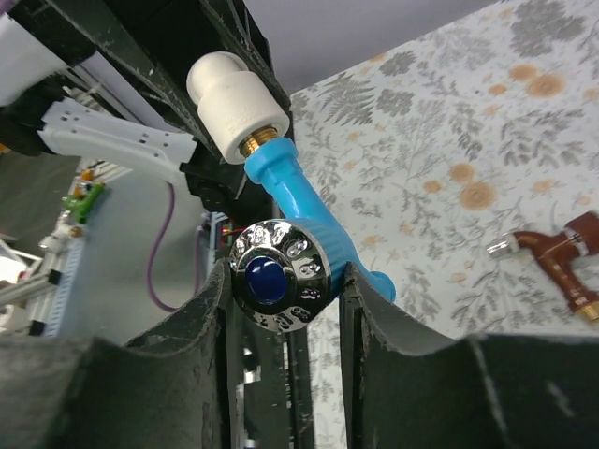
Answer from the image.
Trading the positions of the red-brown faucet seen at [554, 253] and the white fitting seen at [234, 100], which of them, the red-brown faucet seen at [554, 253] or the white fitting seen at [234, 100], moves to the left? Format: JSON
Answer:
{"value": "the red-brown faucet"}
Picture a shutter sliding down over the image from the top. Which gets covered first: the red-brown faucet seen at [554, 253] or the white fitting seen at [234, 100]? Format: JSON
Answer:
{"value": "the white fitting"}
Which way should the gripper move sideways to back away from the red-brown faucet seen at [554, 253], left or right, from the camera's view? Format: JSON
Answer:
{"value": "left"}
If you index the photo as a matrix with rows counted from the top, does the red-brown faucet seen at [554, 253] sit in a later row than the white fitting seen at [234, 100]? Format: JSON
Answer:
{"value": "yes"}
If a radar at the camera scanned the scene, which of the red-brown faucet seen at [554, 253] or the white fitting seen at [234, 100] would give the shorter echo delay? Format: JSON
Answer:
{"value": "the white fitting"}
